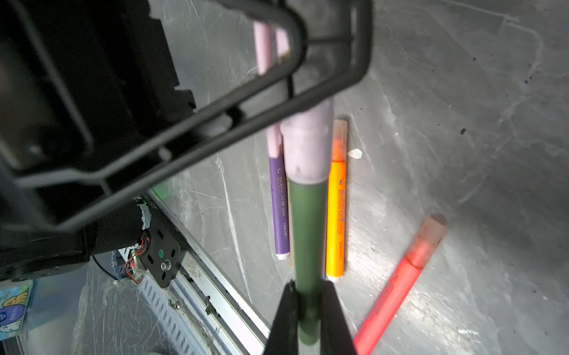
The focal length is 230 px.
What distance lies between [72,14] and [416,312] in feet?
0.766

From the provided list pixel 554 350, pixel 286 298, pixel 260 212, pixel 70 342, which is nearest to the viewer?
pixel 286 298

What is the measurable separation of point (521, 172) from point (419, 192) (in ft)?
0.210

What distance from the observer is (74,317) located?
47.8 cm

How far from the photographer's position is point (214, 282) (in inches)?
11.59

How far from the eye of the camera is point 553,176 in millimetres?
129

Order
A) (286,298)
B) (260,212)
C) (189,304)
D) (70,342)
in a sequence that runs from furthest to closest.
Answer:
(70,342)
(189,304)
(260,212)
(286,298)

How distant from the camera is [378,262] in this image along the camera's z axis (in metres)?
0.188

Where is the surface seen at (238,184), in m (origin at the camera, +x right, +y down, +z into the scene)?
(-0.052, 0.007, 0.273)

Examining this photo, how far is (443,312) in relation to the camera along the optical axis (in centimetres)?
16.4

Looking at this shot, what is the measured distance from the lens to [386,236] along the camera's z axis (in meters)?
0.184

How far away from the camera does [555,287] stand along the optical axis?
0.131 meters

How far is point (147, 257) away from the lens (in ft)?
1.140

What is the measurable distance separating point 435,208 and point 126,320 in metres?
0.456

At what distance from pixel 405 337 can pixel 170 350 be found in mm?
302

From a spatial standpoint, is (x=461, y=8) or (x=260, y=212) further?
(x=260, y=212)

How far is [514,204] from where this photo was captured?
14.0cm

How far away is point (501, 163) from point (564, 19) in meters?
0.095

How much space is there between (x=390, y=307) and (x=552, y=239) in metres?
0.113

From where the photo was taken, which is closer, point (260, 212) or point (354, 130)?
point (354, 130)

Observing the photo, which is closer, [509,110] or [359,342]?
[509,110]

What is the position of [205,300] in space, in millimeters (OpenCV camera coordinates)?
(-96, 142, 298)

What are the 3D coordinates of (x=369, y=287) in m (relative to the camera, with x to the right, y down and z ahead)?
(0.074, 0.088, 0.193)
